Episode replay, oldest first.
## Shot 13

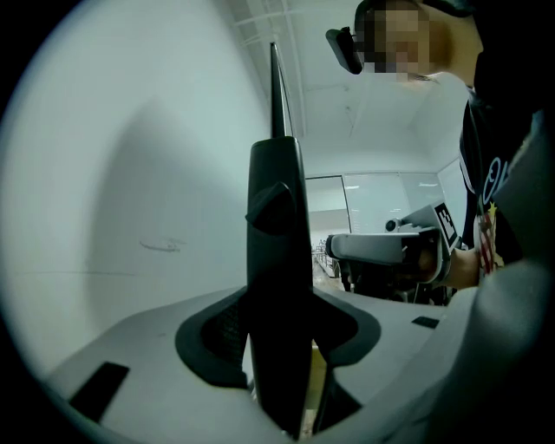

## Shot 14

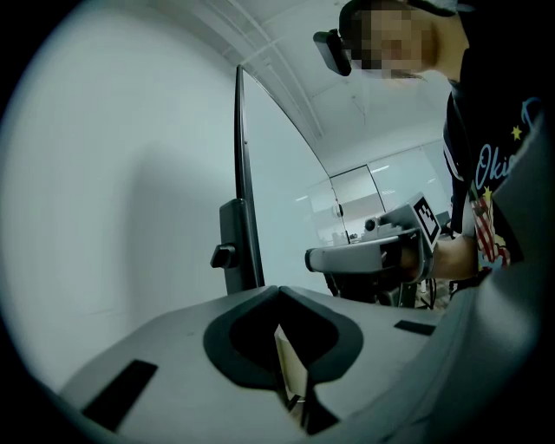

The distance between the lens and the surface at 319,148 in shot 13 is 7.5 feet.
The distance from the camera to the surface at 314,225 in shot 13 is 7.2 feet.
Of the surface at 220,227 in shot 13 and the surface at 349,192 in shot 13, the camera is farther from the surface at 349,192 in shot 13.
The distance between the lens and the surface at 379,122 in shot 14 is 6.1 feet.
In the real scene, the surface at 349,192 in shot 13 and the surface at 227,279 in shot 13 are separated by 7.3 feet, point to point.
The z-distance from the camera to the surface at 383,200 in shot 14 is 6.1 feet.
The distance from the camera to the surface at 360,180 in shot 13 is 6.7 feet.
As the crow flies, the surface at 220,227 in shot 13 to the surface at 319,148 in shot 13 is 8.2 feet.
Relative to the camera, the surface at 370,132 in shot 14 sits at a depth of 6.5 feet.
